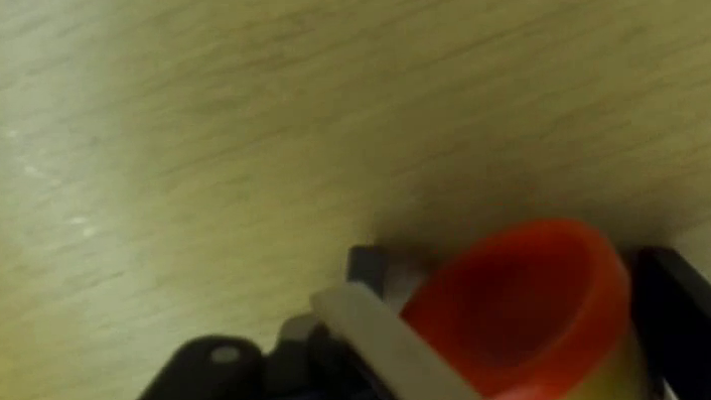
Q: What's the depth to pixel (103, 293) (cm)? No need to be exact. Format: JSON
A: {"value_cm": 19}
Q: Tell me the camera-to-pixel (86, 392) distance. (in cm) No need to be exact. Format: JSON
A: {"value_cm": 20}
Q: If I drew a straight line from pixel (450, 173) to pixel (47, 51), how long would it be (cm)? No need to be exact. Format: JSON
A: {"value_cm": 10}
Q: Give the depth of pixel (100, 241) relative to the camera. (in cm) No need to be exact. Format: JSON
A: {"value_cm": 19}
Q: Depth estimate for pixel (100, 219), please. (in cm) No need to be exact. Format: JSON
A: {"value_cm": 18}
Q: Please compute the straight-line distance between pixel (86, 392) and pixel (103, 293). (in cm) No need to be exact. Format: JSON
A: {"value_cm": 3}
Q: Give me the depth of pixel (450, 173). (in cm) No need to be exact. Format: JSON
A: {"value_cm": 17}
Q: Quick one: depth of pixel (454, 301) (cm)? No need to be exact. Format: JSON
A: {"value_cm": 16}
